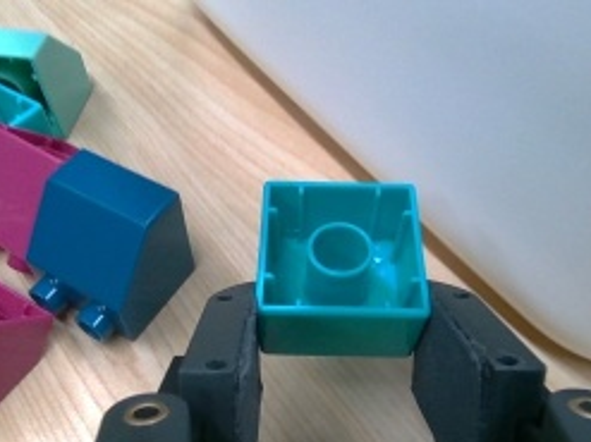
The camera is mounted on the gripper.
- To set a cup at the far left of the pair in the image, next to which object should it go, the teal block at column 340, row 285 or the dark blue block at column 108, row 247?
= the dark blue block
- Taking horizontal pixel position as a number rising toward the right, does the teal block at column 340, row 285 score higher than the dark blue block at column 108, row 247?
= yes
